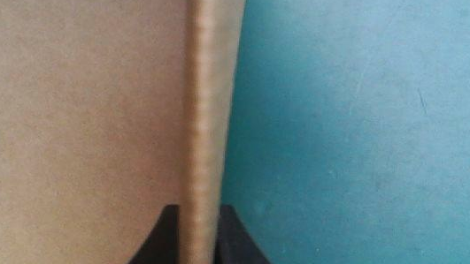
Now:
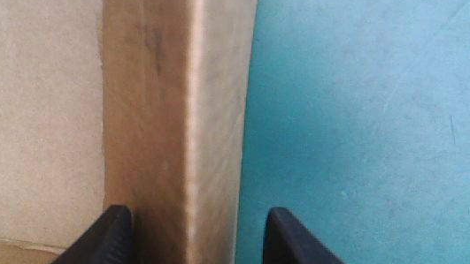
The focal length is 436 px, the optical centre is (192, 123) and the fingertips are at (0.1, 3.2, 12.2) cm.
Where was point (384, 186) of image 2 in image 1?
[367, 161]
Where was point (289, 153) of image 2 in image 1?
[277, 140]
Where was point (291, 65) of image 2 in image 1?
[270, 60]
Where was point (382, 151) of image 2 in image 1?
[361, 128]
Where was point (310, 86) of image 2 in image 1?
[288, 77]
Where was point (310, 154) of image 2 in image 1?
[296, 140]
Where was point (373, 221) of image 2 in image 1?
[362, 195]
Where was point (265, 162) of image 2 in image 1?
[256, 152]
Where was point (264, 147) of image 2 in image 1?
[254, 137]
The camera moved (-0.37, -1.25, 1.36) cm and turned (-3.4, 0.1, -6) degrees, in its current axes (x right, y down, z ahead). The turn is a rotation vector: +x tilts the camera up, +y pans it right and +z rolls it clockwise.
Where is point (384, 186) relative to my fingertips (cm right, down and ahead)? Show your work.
In image 1: (367, 161)
Lens distortion: small
With the camera's turn undone = (367, 161) rotated by (3.4, -0.1, 6) degrees = (362, 153)
Disparity in y = 153 - 186 = -33 px
Pixels from centre = 153 - 123 = 30 px
Depth = (focal length * move down - pixels from centre * move ahead) / disparity = (436 * (-1.25) - 30 * 1.36) / (-33) = (-545 - 40.8) / (-33) = -585.8 / (-33) = 17.8 cm
Right of the camera = (x - centre x) * depth / focal length = (384 - 192) * 17.8 / 436 = 7.8 cm
Down from the camera = (y - centre y) * depth / focal length = (186 - 123) * 17.8 / 436 = 2.6 cm
Offset = (right, down, depth) - fingertips = (7.8, 2.6, 17.8) - (0.1, 3.2, 12.2) = (7.7, -0.6, 5.6) cm
Would closing now pinch that exact spot? no
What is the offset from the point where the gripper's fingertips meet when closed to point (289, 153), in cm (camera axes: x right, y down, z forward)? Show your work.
In image 1: (277, 140)
Lens distortion: small
With the camera's turn undone = (277, 140) rotated by (3.4, -0.1, 6) degrees = (275, 123)
Disparity in y = 123 - 153 = -30 px
Pixels from centre = 123 - 123 = 0 px
Depth = (focal length * move down - pixels from centre * move ahead) / disparity = (436 * (-1.25) - 0 * 1.36) / (-30) = (-545 - 0) / (-30) = -545 / (-30) = 18.2 cm
Right of the camera = (x - centre x) * depth / focal length = (289 - 192) * 18.2 / 436 = 4.0 cm
Down from the camera = (y - centre y) * depth / focal length = (153 - 123) * 18.2 / 436 = 1.3 cm
Offset = (right, down, depth) - fingertips = (4.0, 1.3, 18.2) - (0.1, 3.2, 12.2) = (3.9, -1.9, 6.0) cm
Would closing now pinch that exact spot? no
